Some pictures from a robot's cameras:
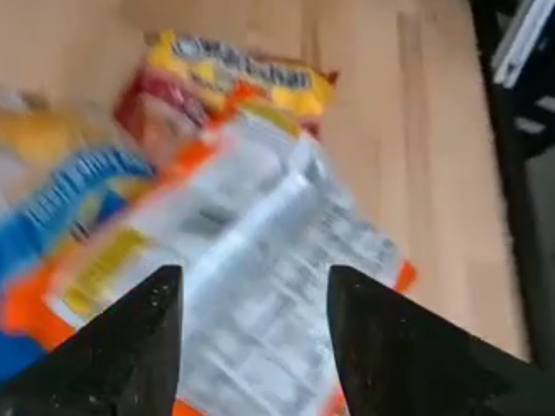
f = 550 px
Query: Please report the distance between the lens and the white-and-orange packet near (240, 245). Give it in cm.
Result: 19.6cm
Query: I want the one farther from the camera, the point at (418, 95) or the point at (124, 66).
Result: The point at (418, 95)
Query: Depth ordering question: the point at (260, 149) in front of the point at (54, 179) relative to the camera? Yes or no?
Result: No
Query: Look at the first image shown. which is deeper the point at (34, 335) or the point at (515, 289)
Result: The point at (515, 289)
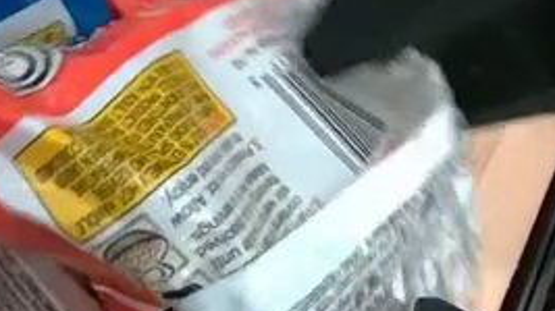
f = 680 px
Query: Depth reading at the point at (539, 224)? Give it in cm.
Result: 42.7cm
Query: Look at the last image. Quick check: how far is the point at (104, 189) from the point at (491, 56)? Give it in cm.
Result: 12.8cm
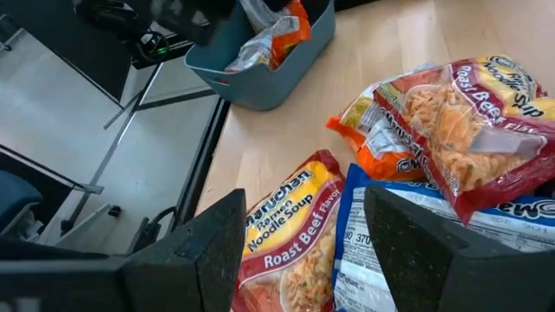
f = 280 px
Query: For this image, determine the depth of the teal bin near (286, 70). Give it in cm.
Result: 33.9cm
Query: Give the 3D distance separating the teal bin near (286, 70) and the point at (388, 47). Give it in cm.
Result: 13.5cm
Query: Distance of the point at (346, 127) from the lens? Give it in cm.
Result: 27.1cm
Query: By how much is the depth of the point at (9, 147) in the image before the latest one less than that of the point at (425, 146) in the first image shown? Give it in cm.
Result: 36.2cm
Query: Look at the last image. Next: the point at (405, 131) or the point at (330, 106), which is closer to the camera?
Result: The point at (405, 131)
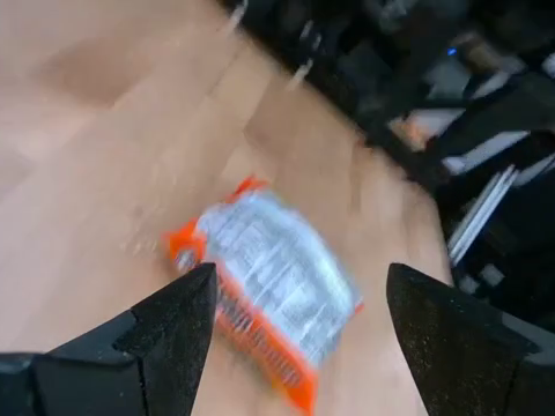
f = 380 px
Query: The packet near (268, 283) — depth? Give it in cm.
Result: 22.2cm
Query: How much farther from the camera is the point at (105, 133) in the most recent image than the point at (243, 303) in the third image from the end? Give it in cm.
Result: 15.9cm
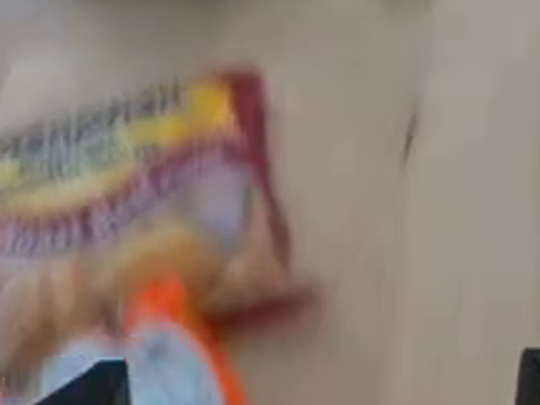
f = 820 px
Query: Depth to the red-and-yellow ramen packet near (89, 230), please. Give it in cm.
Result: 28.3cm
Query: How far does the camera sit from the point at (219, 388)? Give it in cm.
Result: 23.8cm
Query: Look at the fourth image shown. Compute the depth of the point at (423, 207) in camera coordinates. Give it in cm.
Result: 58.3cm
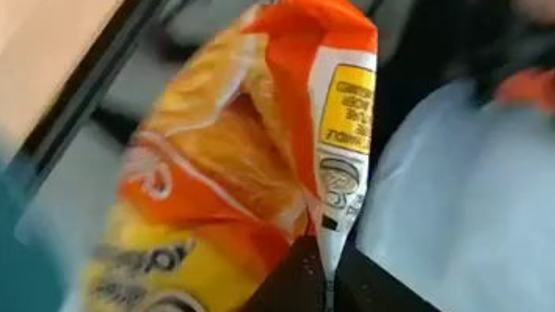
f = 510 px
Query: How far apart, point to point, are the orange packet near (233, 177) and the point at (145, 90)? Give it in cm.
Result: 28.7cm
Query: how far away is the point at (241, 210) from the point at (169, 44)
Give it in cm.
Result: 29.8cm
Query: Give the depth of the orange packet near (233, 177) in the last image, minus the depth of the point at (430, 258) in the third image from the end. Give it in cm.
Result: -38.7cm
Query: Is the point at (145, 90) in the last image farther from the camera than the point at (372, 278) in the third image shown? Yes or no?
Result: Yes
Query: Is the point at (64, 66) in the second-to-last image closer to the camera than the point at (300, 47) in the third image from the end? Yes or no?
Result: Yes
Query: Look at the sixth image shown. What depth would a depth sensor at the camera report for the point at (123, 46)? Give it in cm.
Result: 34.9cm
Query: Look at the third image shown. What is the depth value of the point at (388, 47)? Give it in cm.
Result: 35.4cm
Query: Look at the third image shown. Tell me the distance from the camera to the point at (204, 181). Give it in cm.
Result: 35.0cm
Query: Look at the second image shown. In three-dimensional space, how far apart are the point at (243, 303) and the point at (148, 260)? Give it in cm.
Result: 1.4cm
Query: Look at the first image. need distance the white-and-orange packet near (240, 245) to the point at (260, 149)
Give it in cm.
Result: 7.1cm
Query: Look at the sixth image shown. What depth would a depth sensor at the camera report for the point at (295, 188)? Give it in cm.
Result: 10.5cm
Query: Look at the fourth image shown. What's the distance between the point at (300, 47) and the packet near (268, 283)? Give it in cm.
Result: 38.1cm
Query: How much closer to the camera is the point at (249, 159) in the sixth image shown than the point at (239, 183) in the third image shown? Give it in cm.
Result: 21.5cm
